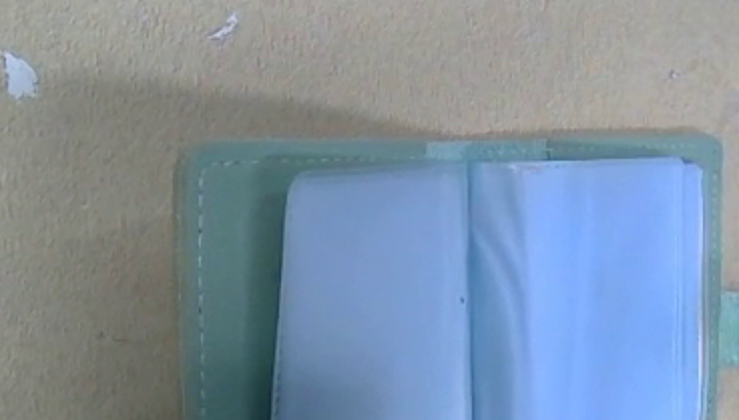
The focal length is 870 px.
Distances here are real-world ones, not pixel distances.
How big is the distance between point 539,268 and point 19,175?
0.337ft

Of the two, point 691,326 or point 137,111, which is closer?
point 137,111

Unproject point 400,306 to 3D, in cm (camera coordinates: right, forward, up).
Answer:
(0.6, 17.0, -1.9)

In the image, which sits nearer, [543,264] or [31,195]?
[31,195]

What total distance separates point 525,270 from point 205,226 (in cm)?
6.8

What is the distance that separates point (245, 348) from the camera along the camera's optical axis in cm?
16.1

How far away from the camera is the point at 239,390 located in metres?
0.161

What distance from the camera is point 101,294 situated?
156 mm

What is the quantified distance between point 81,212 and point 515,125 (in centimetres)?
9.5

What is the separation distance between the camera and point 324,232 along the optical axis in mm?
162

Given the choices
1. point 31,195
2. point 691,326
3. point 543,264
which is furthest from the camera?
point 691,326

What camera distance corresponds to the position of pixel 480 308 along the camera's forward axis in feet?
0.589

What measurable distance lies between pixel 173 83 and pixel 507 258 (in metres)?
0.074

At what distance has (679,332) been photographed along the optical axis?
8.21 inches

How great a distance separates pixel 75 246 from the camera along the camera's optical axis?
15.4 centimetres

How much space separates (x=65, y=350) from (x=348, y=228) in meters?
0.054

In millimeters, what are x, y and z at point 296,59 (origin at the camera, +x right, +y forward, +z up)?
(-14, 173, 28)

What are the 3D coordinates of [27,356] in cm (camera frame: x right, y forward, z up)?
(-5.8, 15.0, -2.5)

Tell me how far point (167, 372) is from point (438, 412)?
55mm

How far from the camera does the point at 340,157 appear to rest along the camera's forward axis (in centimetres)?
17.1

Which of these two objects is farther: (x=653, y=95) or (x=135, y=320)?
(x=653, y=95)

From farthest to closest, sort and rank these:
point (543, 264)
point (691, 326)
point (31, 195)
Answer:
point (691, 326) → point (543, 264) → point (31, 195)

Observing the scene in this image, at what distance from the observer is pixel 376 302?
168 millimetres
